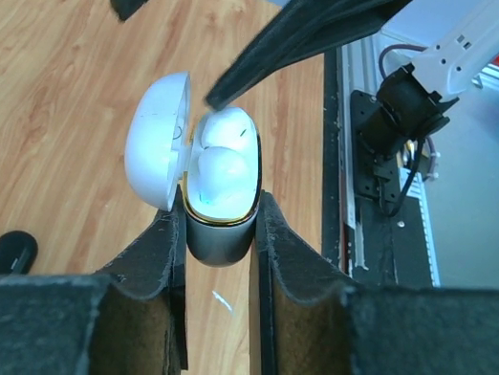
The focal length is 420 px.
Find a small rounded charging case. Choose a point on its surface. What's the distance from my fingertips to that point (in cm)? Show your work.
Where the fingertips would meet: at (224, 197), depth ≈ 14.9 cm
Small rounded charging case: at (207, 159), depth ≈ 11.5 cm
Ahead = object depth - fingertip depth = 11.5 - 14.9 = -3.4 cm
Right of the fingertips ≈ -0.4 cm
Down from the fingertips ≈ -1.5 cm
Distance = √(ahead² + right² + down²) = √((-3.4)² + (-0.4)² + (-1.5)²) = 3.7 cm
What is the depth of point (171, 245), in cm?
9.4
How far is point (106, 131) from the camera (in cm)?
50.2
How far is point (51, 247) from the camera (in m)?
0.410
